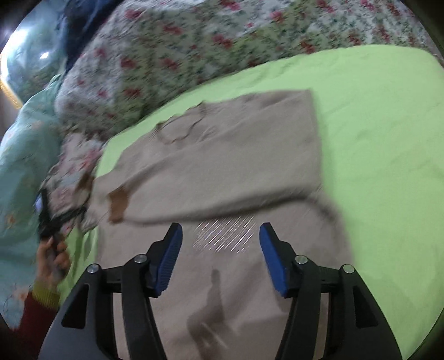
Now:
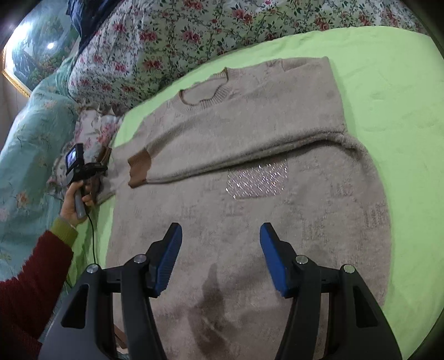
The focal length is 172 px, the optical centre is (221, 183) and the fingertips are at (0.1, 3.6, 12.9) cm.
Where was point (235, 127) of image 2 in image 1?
[207, 174]
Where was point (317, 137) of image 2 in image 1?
[288, 193]
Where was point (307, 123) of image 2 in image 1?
[280, 175]
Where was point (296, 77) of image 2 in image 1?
[273, 116]
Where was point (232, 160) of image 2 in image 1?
[201, 212]
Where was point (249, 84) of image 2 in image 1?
[225, 122]
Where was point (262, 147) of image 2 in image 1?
[230, 200]
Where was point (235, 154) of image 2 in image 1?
[204, 205]
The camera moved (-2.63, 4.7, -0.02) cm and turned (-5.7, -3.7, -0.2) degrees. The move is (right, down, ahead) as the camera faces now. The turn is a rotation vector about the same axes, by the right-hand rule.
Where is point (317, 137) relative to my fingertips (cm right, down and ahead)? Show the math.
Same point in image 1: (288, 193)
Lens distortion: too large to triangulate
Depth by eye: about 16.6 cm
Right of the camera: about 10.7 cm
Down from the camera: about -5.1 cm
Offset = (right, down, depth) - fingertips = (10.7, -5.1, 16.6) - (0.1, 3.6, 12.9) = (10.6, -8.7, 3.7) cm
Would closing now pinch that exact spot? no
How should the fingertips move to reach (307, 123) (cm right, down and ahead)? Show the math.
Same point in image 1: (280, 175)
Lens distortion: too large to triangulate
Depth by eye: about 17.8 cm
Right of the camera: about 10.3 cm
Down from the camera: about -7.2 cm
Offset = (right, down, depth) - fingertips = (10.3, -7.2, 17.8) - (0.1, 3.6, 12.9) = (10.2, -10.8, 4.9) cm
Would closing now pinch that exact spot? no
